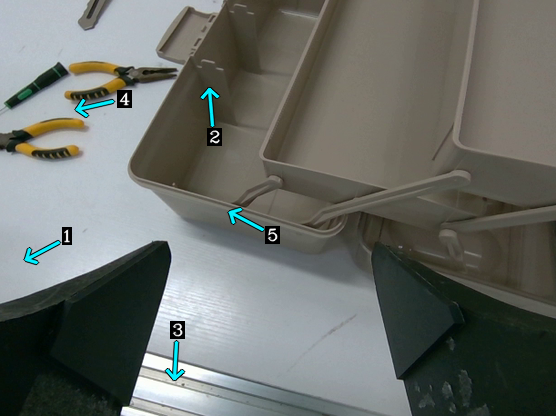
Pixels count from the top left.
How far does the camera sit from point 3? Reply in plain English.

36.1 cm from the camera.

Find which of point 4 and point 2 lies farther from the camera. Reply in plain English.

Point 4, by depth.

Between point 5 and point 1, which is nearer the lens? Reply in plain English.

Pretty sure it's point 5.

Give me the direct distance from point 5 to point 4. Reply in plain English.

I'd say 33.9 cm.

